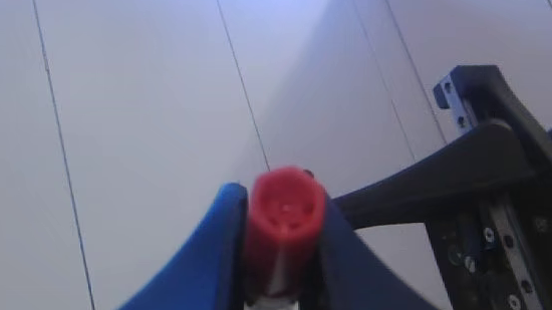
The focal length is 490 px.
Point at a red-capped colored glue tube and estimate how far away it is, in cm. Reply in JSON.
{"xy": [286, 213], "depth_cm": 7.7}
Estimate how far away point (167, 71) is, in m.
1.057
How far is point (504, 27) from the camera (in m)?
1.134
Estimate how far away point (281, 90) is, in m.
1.157
